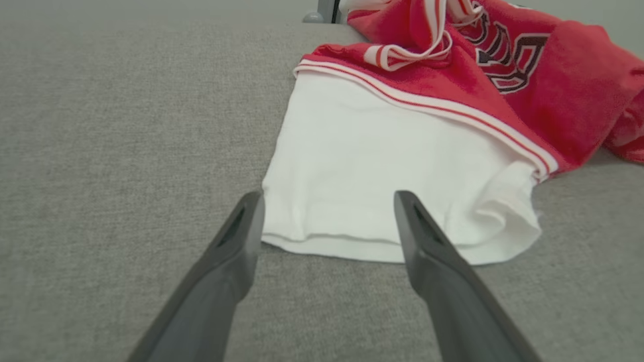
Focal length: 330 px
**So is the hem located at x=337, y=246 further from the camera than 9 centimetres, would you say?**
Yes.

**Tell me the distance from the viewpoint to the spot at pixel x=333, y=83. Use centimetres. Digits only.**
19.3

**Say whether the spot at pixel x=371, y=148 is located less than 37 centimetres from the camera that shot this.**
Yes.

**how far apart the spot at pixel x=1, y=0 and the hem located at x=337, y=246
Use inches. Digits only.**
25.9

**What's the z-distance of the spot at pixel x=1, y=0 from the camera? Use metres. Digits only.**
0.468

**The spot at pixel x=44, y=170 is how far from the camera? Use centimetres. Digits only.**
13.9

